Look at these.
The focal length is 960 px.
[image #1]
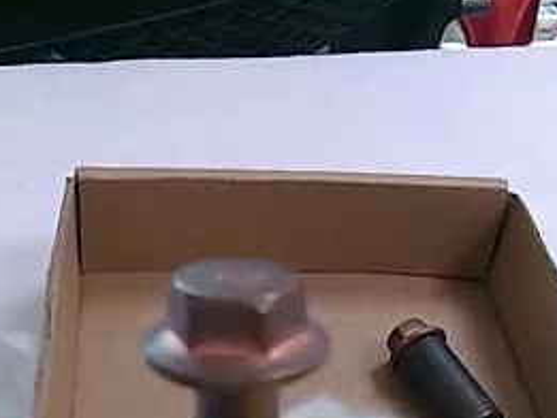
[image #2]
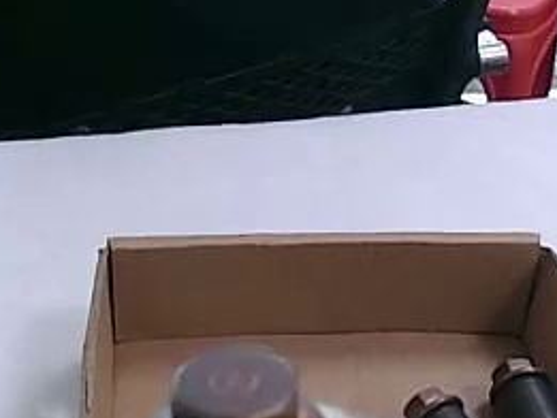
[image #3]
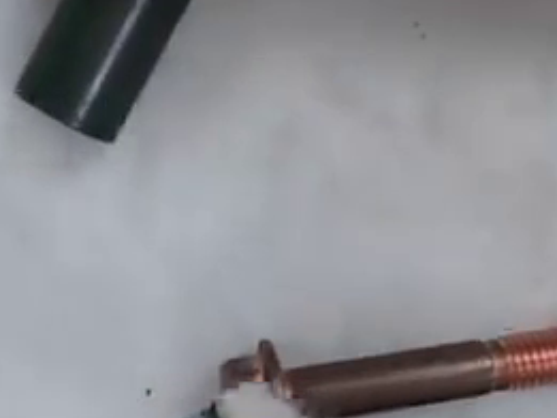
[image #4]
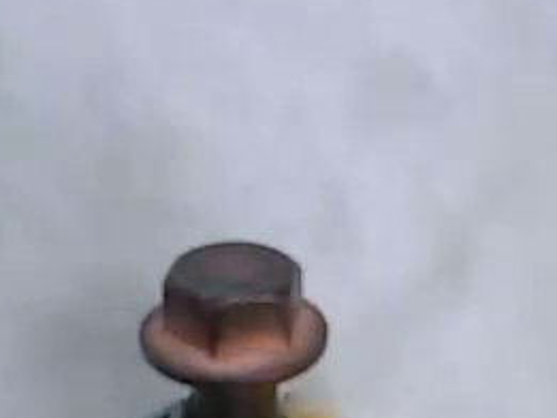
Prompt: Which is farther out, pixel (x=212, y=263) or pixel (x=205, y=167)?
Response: pixel (x=205, y=167)

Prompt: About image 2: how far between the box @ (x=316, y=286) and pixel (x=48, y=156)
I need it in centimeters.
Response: 16.7

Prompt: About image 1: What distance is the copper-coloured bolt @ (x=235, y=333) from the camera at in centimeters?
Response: 11.3

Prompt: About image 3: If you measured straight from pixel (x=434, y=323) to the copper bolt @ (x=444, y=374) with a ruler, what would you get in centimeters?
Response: 1.3

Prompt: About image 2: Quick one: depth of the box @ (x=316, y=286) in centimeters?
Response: 36.4

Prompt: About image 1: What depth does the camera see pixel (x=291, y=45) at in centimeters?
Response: 82.0

